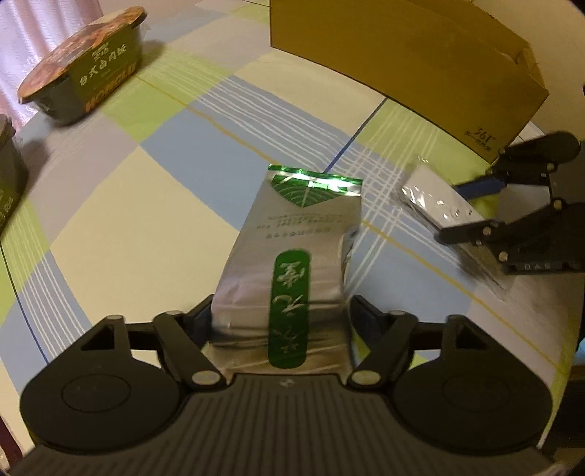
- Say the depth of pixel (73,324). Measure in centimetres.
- Roughly 16.8 cm
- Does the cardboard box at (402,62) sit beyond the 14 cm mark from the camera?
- Yes
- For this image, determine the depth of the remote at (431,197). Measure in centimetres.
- Roughly 21.9 cm
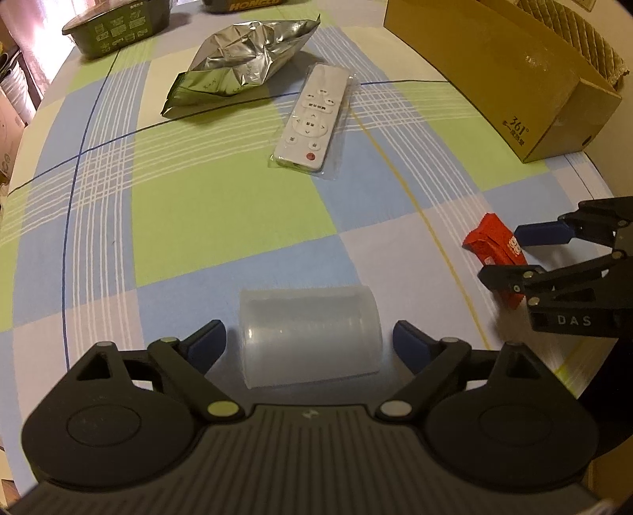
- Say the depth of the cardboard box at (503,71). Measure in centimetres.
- Roughly 23.0 cm
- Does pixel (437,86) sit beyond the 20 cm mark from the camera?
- Yes
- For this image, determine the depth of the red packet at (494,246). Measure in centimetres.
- Roughly 19.1 cm
